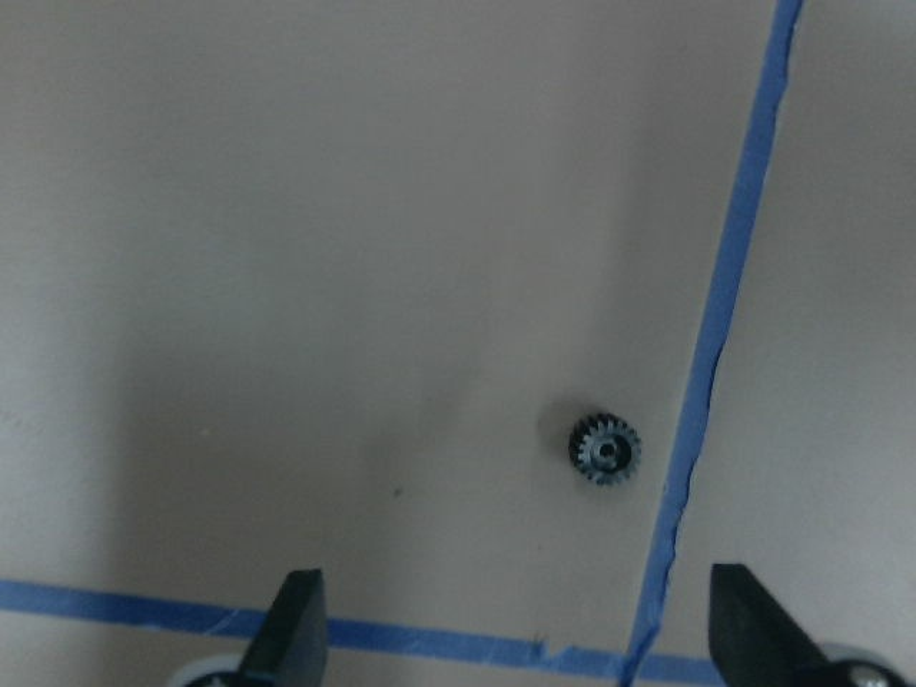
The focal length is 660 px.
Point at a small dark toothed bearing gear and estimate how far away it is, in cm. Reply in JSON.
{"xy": [606, 447], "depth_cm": 21.8}
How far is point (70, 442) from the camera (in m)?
0.20
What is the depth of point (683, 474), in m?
0.23
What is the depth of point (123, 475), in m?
0.20
